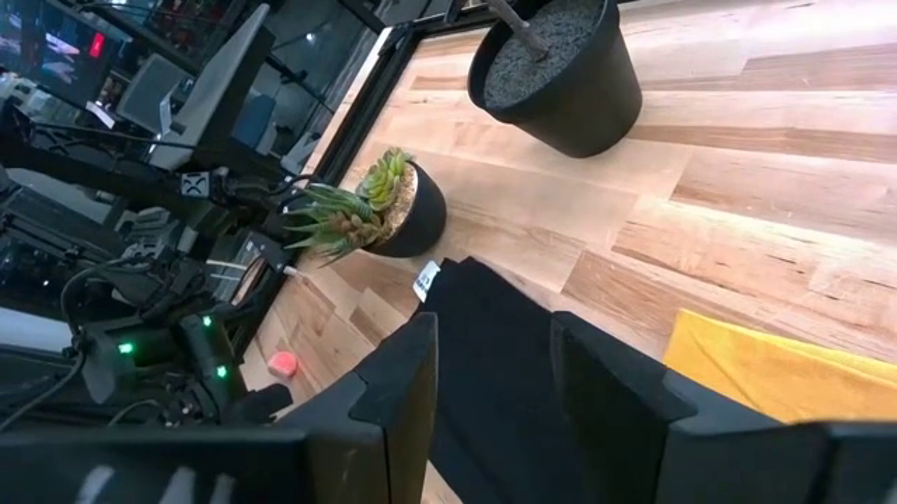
I'd like to know the width of the small succulent seen at (379, 189). Measure in inches. Digits only.
2.4
The black cloth or the small succulent seen at (379, 189): which one is nearer the camera?
black cloth
